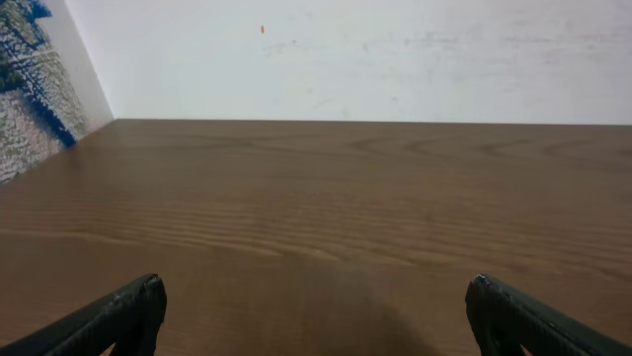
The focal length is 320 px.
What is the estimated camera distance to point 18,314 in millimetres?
282

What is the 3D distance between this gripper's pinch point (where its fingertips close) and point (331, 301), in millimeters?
197

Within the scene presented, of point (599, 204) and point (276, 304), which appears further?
point (599, 204)

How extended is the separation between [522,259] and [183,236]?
352 mm

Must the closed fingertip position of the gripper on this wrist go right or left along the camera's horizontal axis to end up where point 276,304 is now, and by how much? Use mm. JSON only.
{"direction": "left", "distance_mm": 35}

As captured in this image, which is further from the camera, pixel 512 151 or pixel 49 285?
pixel 512 151

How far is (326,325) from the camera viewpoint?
25.9 centimetres

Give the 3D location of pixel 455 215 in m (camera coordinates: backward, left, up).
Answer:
(-0.365, -0.157, -0.041)

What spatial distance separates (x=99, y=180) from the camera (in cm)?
47.2

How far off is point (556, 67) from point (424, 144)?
0.805ft

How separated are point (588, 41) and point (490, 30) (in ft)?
0.479

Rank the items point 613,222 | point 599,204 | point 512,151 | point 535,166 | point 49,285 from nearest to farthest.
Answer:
point 49,285 → point 613,222 → point 599,204 → point 535,166 → point 512,151

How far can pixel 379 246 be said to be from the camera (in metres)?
0.329

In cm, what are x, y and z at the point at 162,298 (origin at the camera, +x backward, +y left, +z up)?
(-9.5, 4.6, -3.5)

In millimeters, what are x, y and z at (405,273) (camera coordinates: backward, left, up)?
(-300, -81, -88)

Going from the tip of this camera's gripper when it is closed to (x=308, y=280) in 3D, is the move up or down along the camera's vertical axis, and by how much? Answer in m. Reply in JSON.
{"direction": "down", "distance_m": 0.060}

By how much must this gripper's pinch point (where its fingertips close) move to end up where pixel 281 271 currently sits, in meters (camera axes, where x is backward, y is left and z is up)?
(-0.214, 0.034, -0.055)

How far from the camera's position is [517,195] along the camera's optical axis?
389mm

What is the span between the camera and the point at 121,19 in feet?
1.897

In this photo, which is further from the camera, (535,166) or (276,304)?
(535,166)

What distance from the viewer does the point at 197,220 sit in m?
0.383

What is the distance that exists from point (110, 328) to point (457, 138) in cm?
54.0

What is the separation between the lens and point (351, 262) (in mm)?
315

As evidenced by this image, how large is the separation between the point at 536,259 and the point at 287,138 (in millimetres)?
392

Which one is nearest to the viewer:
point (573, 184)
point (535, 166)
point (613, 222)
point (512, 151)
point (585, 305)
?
point (585, 305)

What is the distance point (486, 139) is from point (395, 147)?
0.150 m

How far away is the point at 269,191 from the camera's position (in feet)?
1.398
